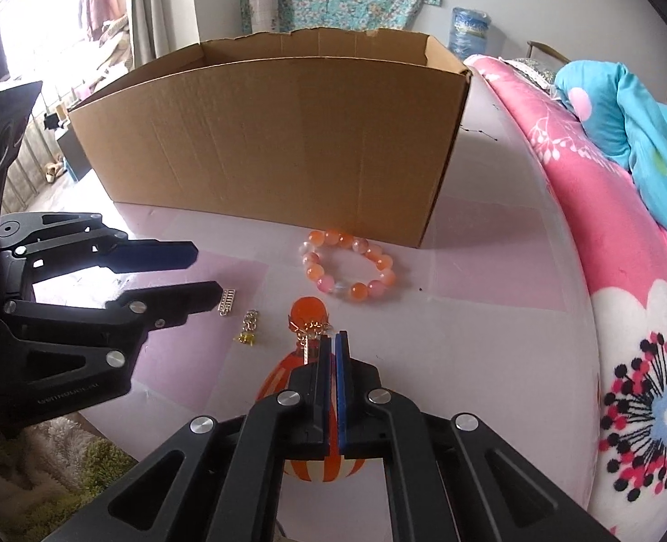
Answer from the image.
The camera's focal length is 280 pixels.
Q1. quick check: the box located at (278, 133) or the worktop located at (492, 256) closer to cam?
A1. The box.

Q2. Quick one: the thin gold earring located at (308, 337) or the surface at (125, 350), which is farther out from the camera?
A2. The thin gold earring located at (308, 337).

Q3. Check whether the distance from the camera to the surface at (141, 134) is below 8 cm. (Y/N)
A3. N.

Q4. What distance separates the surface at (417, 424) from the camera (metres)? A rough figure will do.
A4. 0.06 m.

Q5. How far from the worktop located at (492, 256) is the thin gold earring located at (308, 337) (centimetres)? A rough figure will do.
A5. 13 cm.

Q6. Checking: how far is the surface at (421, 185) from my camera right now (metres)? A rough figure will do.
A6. 0.13 m.

